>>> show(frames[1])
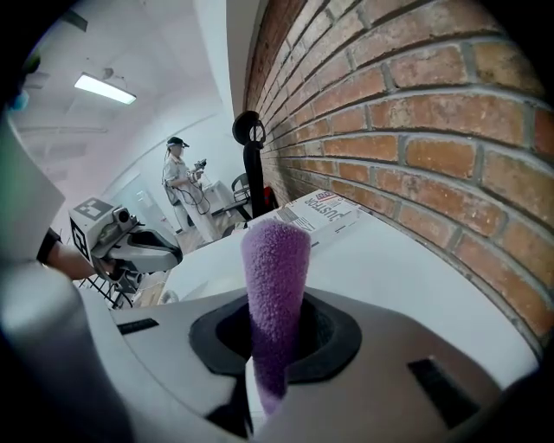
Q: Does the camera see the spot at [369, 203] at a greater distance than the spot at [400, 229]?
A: Yes.
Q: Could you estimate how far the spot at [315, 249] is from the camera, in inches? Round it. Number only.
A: 10
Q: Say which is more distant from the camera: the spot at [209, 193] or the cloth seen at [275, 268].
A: spot at [209, 193]
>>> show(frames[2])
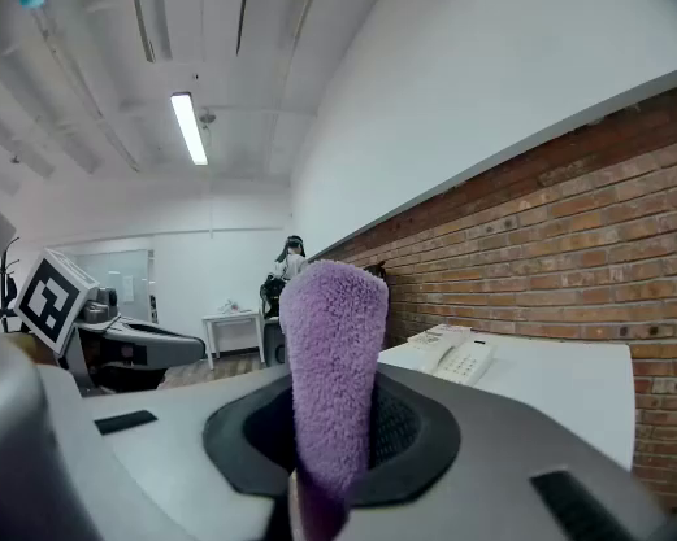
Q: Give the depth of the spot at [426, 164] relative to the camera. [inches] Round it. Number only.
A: 31
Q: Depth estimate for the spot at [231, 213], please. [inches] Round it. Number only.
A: 125
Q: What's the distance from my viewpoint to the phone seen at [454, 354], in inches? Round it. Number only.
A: 21
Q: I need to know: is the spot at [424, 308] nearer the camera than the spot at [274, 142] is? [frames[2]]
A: Yes.
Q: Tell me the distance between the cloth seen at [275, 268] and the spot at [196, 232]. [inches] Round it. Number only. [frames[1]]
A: 135
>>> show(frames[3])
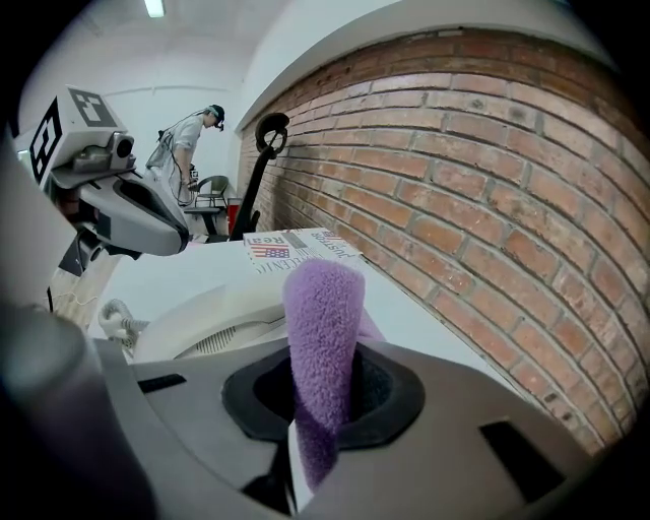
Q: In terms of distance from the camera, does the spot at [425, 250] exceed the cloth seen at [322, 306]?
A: Yes.
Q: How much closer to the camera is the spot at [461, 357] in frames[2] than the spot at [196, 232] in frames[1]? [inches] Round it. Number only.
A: 92
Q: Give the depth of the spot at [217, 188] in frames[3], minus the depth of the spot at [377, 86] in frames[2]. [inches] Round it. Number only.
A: 48
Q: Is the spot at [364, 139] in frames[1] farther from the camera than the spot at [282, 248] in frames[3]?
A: No.
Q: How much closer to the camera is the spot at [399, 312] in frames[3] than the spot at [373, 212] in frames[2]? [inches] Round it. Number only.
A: 37
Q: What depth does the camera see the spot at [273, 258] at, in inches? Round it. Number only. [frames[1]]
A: 3
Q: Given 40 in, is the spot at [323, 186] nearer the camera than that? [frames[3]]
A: Yes.
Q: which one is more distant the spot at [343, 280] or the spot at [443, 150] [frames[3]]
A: spot at [443, 150]
